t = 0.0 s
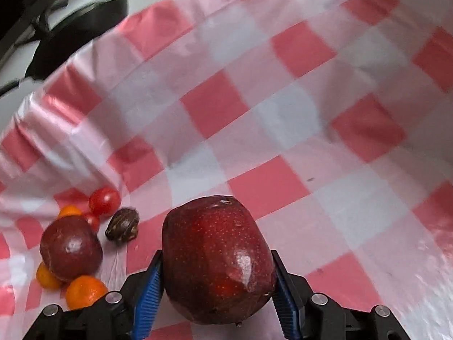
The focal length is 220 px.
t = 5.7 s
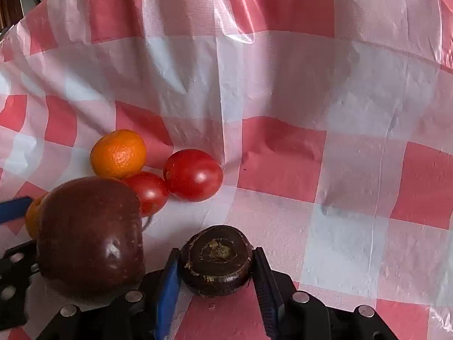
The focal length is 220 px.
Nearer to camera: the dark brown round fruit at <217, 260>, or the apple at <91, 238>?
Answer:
the apple
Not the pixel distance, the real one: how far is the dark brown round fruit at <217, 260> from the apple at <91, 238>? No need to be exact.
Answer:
6 cm
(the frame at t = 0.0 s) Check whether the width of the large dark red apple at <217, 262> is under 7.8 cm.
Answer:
yes
